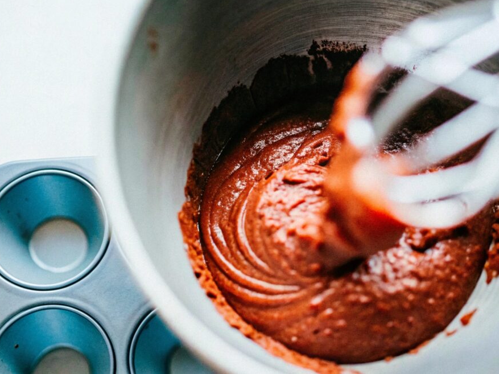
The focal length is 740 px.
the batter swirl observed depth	16 in
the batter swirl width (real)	6 in
